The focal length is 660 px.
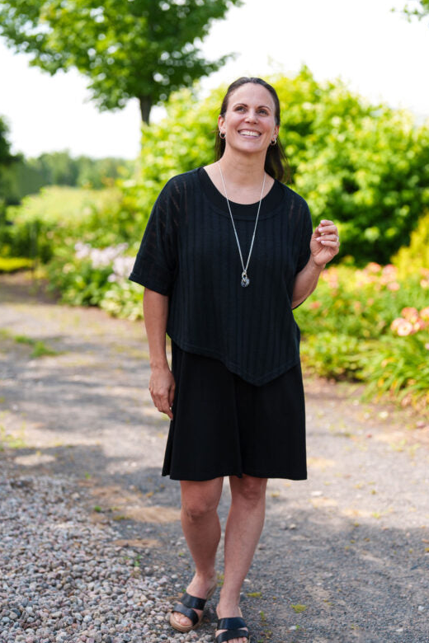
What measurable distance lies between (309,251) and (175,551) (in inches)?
67.4

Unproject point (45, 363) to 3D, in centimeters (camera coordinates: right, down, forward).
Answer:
(-185, 47, 729)

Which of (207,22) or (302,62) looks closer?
(302,62)

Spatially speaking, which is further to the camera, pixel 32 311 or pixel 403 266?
pixel 32 311

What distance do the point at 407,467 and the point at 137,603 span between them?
2366 millimetres

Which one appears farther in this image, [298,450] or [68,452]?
[68,452]

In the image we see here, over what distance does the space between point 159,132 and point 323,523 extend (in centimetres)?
771

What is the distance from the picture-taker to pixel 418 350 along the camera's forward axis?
5642 millimetres

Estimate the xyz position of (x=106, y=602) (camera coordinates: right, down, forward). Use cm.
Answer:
(-43, 113, 265)

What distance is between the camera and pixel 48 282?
46.6 ft

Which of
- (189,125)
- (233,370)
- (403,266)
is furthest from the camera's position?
(189,125)

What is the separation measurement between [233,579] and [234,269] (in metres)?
1.18

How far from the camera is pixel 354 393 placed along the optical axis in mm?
6074

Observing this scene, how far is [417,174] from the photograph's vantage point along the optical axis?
8.96m

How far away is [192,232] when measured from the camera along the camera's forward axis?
226 cm

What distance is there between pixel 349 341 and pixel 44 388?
295 centimetres

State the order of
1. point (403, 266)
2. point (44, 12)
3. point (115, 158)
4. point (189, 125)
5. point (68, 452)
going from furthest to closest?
point (115, 158) > point (44, 12) > point (189, 125) > point (403, 266) > point (68, 452)

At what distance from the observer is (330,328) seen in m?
6.86

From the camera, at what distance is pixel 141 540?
334 cm

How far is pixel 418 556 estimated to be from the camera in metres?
3.23

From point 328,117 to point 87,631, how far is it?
8.21 meters

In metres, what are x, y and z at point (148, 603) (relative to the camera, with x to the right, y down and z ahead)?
(-0.27, 1.15, 2.68)

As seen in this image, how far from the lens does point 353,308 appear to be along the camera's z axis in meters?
6.86
